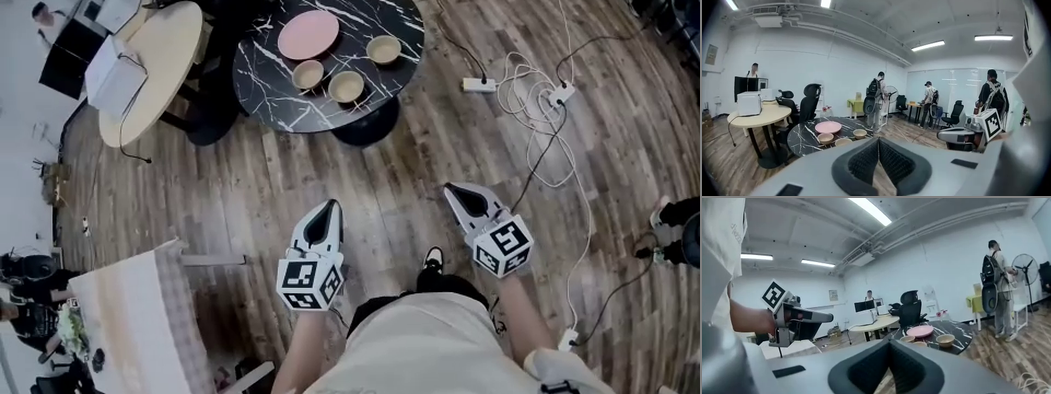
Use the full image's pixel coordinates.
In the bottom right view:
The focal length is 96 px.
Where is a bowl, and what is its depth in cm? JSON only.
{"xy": [945, 339], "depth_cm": 54.2}
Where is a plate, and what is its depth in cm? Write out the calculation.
Location: (920, 332)
Edges: (907, 334), (933, 329)
Apparent size = sqrt((933 - 907)**2 + (334 - 329)**2) = 26 px
Actual size ~ 23.8 cm
Depth = focal length * actual size / apparent size = 96 * 23.8 / 26 = 87.9 cm
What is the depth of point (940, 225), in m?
2.016
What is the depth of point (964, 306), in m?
2.158
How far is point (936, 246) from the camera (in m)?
2.511
